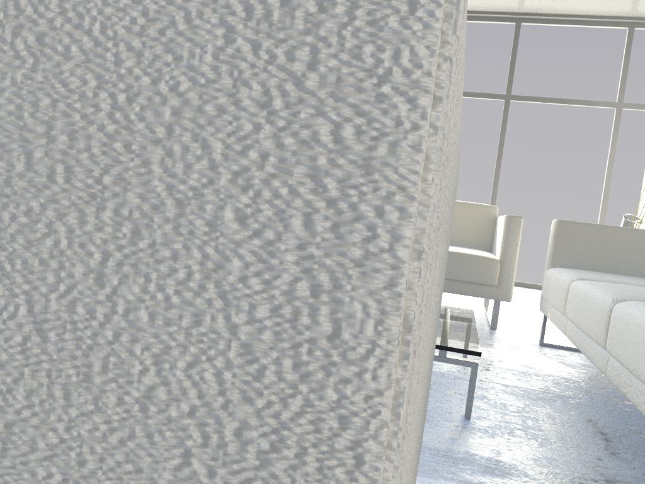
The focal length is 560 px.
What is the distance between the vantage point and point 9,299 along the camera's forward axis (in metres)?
0.19

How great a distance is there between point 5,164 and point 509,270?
284cm

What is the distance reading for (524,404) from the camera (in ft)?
5.47

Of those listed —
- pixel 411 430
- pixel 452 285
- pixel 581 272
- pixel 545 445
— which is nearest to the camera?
pixel 411 430

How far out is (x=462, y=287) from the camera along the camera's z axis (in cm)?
288

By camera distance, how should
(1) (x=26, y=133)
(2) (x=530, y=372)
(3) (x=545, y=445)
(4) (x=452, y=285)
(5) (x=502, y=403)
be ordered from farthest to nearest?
(4) (x=452, y=285), (2) (x=530, y=372), (5) (x=502, y=403), (3) (x=545, y=445), (1) (x=26, y=133)

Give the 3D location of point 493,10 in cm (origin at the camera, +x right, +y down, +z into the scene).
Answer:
(157, -213, 513)

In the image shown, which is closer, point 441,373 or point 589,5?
point 441,373

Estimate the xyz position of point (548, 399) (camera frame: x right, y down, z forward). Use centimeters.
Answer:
(71, 49, 175)

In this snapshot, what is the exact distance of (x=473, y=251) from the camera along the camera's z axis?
9.77 feet

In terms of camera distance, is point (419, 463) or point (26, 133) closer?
point (26, 133)

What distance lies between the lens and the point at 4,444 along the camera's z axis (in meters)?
0.19

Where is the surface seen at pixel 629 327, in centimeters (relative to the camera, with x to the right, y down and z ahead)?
(71, 20, 129)

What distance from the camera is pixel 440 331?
1.65 metres

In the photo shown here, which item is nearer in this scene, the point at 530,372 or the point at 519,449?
the point at 519,449

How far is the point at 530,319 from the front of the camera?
3361 millimetres

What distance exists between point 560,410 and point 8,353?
1.74m

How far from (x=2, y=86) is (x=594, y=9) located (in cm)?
562

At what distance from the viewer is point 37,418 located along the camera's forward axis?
0.60 ft

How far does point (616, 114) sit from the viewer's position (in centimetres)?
499

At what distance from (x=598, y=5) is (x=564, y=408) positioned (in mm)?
4271

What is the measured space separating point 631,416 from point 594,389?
266mm

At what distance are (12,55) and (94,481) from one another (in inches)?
5.5
